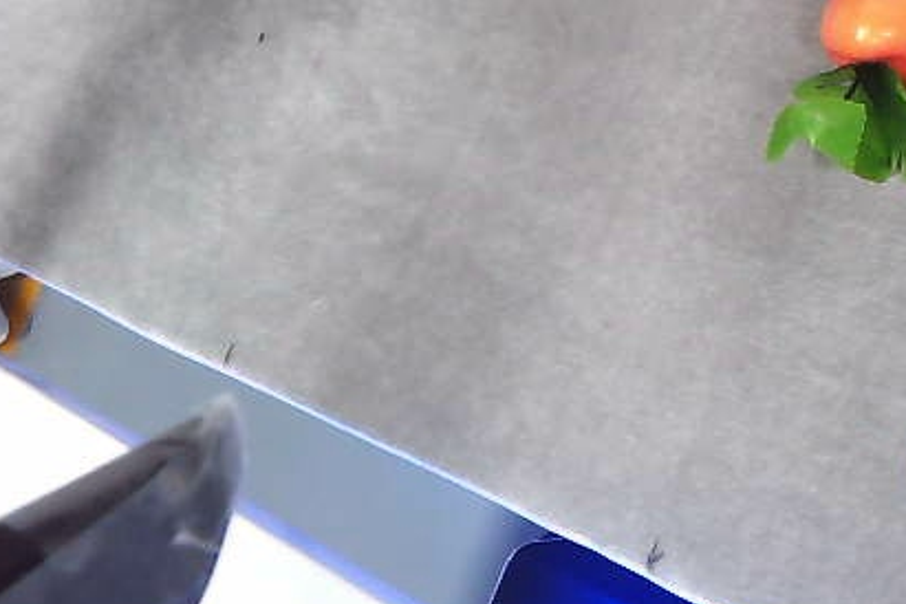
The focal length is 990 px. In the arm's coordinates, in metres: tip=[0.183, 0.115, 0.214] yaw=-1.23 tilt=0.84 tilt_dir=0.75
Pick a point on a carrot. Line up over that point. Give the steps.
Carrot: at (889, 18)
Where the gripper would land: (851, 555)
Offset right in the image ≈ 0.034 m
Offset up in the image ≈ 0.159 m
Image right, in the arm's axes = (cos(yaw), sin(yaw)) = (cos(-1.23), sin(-1.23)) = (0.334, -0.942)
Image up, in the arm's axes = (-sin(yaw), cos(yaw)) = (0.942, 0.334)
Move = offset right × image right + offset up × image up = 0.034 × (0.334, -0.942) + 0.159 × (0.942, 0.334) = (0.161, 0.021) m
Goal = tip + move = (0.183, 0.115) + (0.161, 0.021) = (0.344, 0.136) m
Length of the move = √(0.161² + 0.021²) = 0.162 m
Lined up already (within 0.02 m)? 0.162 ≥ 0.02, so no
